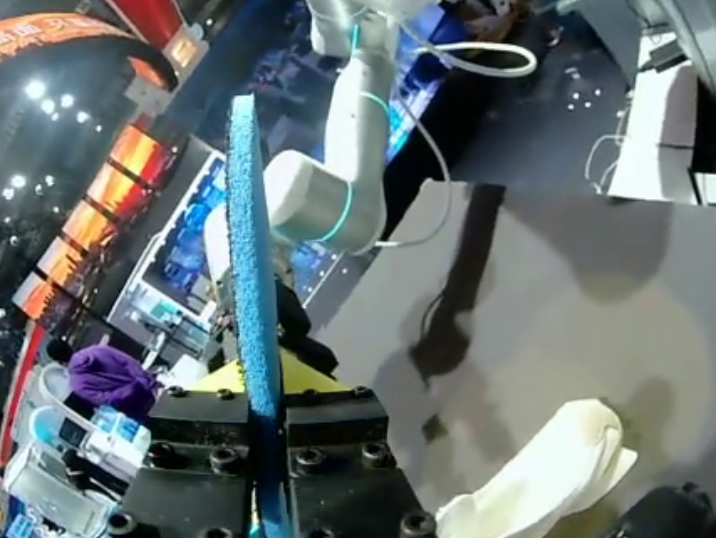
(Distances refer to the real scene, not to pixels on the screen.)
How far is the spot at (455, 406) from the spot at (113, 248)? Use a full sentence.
The vector from the spot at (455, 406) to the spot at (113, 248) has a length of 246.6 inches.
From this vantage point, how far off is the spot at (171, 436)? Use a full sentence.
The spot at (171, 436) sits 2.9 inches from the camera.
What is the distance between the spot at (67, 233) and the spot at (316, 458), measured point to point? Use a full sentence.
The vector from the spot at (67, 233) to the spot at (316, 458) has a length of 267.0 inches.
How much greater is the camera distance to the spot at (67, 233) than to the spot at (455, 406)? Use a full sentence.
The distance from the camera to the spot at (67, 233) minus the distance to the spot at (455, 406) comes out to 164.4 inches.
